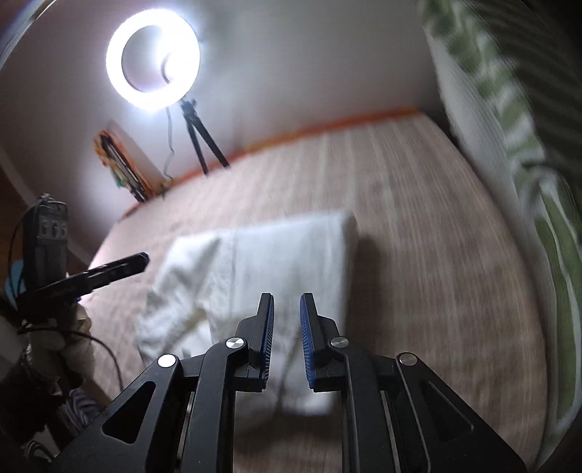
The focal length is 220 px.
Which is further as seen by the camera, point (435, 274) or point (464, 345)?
point (435, 274)

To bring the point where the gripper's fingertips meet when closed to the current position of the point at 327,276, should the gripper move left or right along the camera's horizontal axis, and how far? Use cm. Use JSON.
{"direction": "right", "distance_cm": 3.9}

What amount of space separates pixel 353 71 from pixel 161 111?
53.7cm

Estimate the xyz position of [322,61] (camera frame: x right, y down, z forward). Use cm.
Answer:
(8.4, -41.2, 38.7)

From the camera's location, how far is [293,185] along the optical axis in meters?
0.368

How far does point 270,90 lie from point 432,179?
0.429 meters

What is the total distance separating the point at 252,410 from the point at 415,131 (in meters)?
0.499

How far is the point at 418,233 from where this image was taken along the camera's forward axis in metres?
0.220

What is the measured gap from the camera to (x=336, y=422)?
5.40 inches

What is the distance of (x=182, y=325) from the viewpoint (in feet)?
0.801

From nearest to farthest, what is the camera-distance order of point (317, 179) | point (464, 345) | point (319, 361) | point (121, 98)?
point (319, 361), point (464, 345), point (317, 179), point (121, 98)

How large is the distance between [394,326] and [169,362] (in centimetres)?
17.8

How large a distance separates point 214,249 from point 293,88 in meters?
0.427

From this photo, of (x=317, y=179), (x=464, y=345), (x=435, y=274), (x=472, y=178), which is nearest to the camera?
(x=464, y=345)

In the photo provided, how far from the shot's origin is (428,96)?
387 mm

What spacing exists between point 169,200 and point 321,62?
0.552 metres

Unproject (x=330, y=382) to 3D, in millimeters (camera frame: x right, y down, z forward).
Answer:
(15, 49, 65)

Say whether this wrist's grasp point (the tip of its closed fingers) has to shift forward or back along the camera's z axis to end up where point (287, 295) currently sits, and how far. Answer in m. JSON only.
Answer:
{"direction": "forward", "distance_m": 0.085}

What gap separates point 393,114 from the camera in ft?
1.389

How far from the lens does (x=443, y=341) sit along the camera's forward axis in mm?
144

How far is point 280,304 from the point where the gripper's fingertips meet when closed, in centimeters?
8.6

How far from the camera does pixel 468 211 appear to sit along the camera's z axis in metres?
0.203

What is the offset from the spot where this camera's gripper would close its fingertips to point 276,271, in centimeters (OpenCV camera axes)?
(-1.2, -0.5, 10.6)

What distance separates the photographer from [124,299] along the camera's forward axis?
38.2 cm

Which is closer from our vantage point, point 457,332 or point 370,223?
point 457,332

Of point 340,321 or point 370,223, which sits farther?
point 370,223

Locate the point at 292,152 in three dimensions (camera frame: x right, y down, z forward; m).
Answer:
(0.013, -0.185, 0.446)
